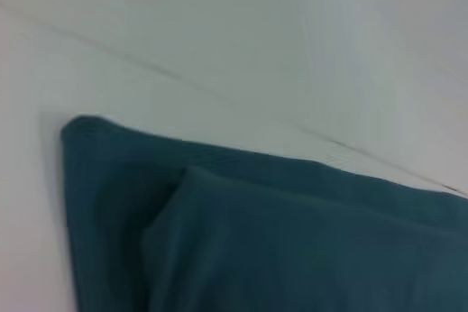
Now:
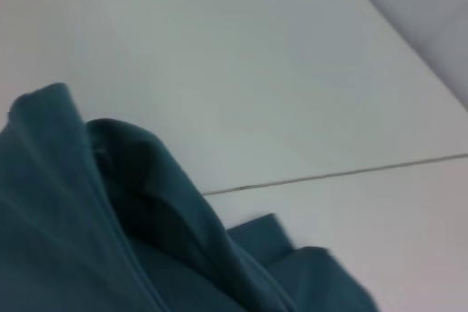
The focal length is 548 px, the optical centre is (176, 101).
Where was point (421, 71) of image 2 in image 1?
out of view
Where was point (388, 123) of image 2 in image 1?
out of view
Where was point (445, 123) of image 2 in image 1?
out of view
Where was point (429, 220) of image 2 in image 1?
out of view
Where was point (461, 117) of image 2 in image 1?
out of view
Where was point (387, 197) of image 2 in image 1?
out of view
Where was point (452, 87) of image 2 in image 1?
out of view
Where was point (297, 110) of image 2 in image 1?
out of view
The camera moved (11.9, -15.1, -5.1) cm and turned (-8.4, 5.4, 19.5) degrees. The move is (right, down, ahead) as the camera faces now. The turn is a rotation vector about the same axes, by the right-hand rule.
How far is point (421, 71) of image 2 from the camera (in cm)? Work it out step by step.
Match in image 1: out of view, so can't triangulate
Estimated depth ~ 84.3 cm
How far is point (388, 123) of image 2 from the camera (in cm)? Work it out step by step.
Match in image 1: out of view, so can't triangulate
Estimated depth ~ 70.5 cm
